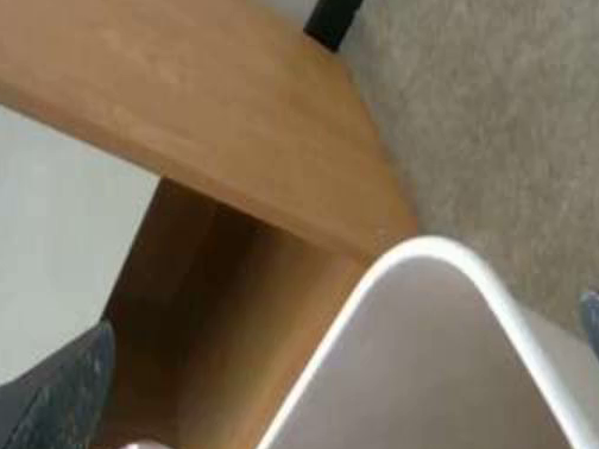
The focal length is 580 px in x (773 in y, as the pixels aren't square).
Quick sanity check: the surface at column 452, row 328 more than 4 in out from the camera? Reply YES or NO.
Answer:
YES
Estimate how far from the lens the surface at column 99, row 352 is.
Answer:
It's about 0.115 m away.
